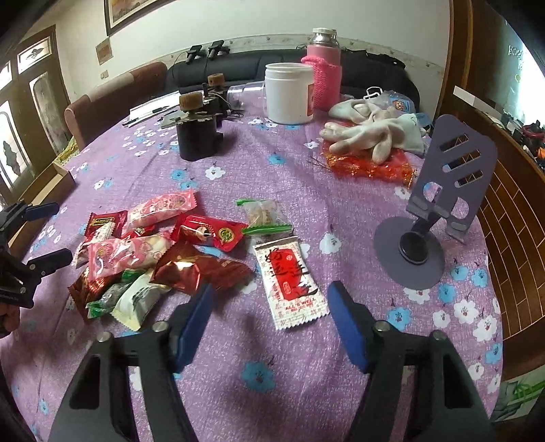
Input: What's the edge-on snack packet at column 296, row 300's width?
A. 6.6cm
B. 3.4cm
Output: B. 3.4cm
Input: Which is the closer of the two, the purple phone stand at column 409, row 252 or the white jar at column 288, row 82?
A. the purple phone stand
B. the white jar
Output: A. the purple phone stand
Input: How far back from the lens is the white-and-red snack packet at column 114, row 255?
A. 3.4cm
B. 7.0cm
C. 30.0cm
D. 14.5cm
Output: D. 14.5cm
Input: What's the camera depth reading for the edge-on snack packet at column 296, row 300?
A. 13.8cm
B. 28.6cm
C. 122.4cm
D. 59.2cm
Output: A. 13.8cm
